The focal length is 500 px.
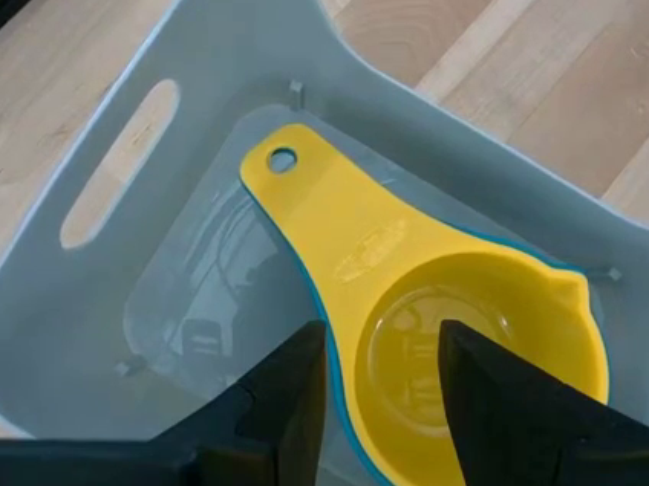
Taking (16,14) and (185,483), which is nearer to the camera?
(185,483)

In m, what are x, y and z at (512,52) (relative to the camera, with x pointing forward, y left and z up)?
(0.222, -0.085, 0.086)

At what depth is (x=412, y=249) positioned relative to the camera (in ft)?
0.49

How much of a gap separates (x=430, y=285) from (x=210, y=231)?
92mm

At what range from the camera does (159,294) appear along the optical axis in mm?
199

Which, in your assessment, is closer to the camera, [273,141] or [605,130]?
[273,141]

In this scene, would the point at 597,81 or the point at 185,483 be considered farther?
the point at 597,81

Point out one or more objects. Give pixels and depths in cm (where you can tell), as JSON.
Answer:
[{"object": "yellow cup", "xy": [410, 352], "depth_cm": 17.8}, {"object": "basket", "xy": [42, 278]}]

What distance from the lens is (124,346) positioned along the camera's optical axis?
0.637 ft

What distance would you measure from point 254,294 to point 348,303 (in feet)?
0.21

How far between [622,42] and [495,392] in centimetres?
22.1

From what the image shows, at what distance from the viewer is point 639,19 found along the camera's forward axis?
0.23m

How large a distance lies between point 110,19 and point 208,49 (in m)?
0.09

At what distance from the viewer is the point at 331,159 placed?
16.1cm

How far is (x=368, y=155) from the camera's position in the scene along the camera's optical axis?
0.21 meters

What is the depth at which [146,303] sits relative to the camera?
198mm

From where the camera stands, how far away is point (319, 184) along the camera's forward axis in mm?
159

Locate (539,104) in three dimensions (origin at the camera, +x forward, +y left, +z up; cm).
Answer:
(22.0, -9.6, 6.2)
